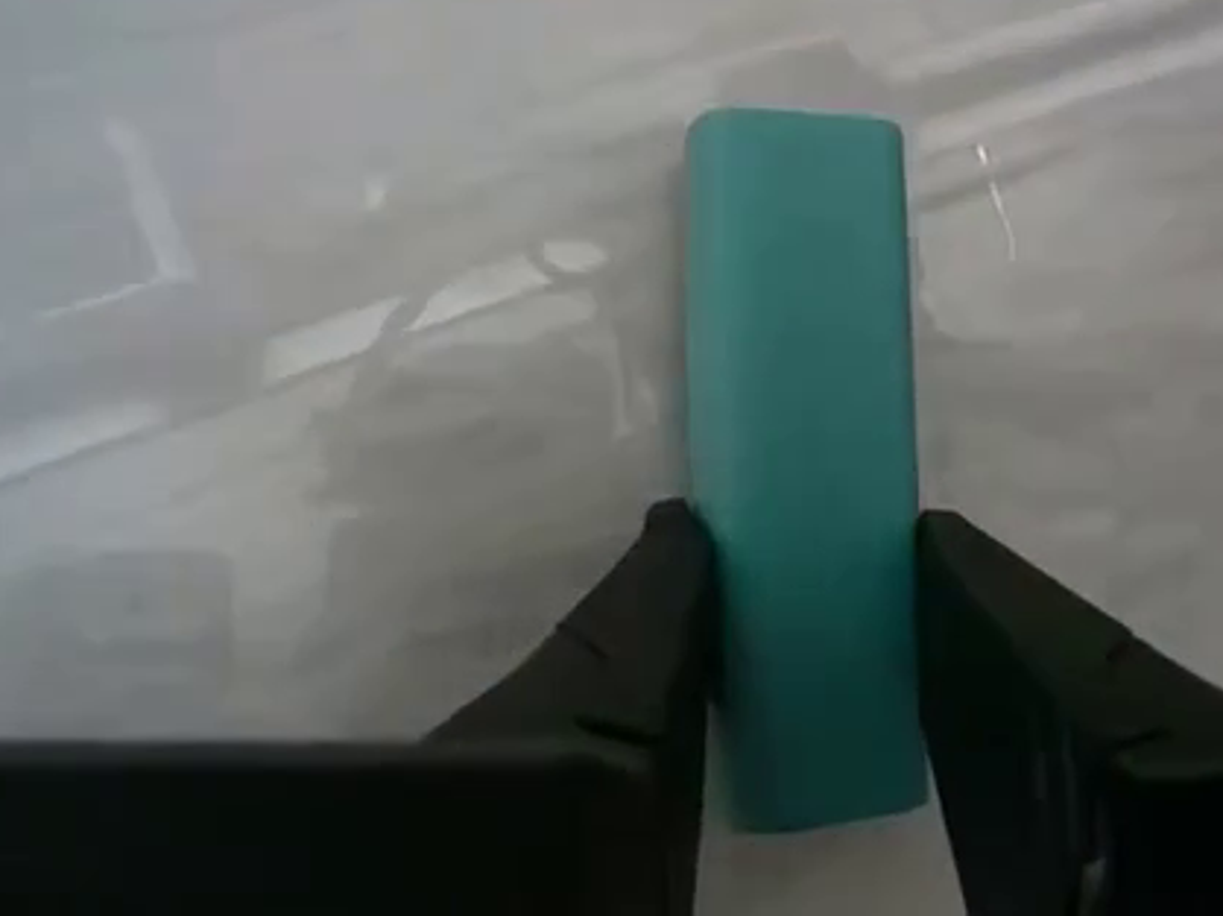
How broad is the teal block at column 797, row 291? Don't use digits.
Answer: two centimetres
I need the length of the teal block at column 797, row 291. Don't use digits.
Answer: seven centimetres
Estimate how far from the lens the teal block at column 797, row 291 is. Don't use digits.
Answer: ten centimetres
